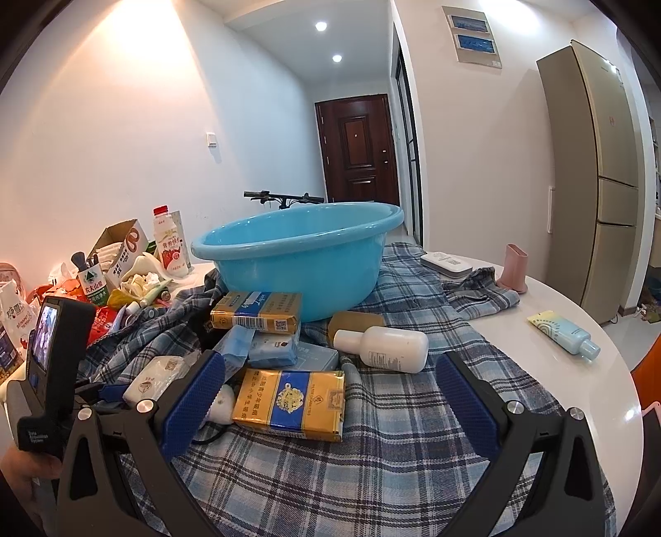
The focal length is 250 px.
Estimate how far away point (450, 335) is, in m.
0.257
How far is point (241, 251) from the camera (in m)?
0.225
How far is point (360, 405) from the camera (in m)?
0.181
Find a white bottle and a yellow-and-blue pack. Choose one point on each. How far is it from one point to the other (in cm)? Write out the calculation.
White bottle: pixel (382, 347), depth ≈ 21.4 cm
Yellow-and-blue pack: pixel (288, 403), depth ≈ 17.4 cm
Difference in the image plane ≈ 8.5 cm
Depth difference = 21.4 − 17.4 = 4.0 cm
Straight-line distance = √(difference in the image plane² + depth difference²) = √(8.5² + 4.0²) = 9.4 cm
